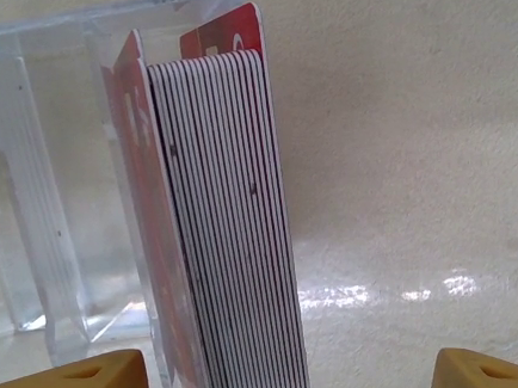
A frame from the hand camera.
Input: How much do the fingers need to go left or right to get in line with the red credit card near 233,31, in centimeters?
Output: 1.1 cm left, roughly.
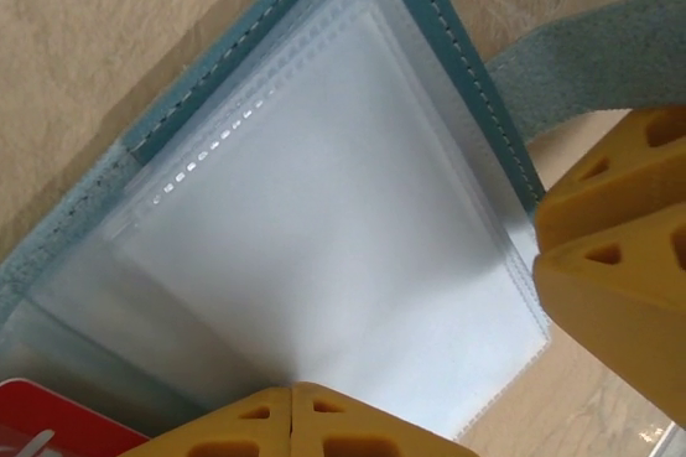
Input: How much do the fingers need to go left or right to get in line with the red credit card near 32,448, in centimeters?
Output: 3.7 cm left, roughly.
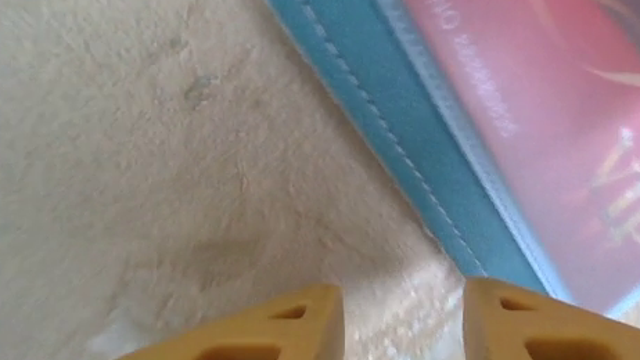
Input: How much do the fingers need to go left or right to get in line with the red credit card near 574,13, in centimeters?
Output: 2.8 cm right, roughly.
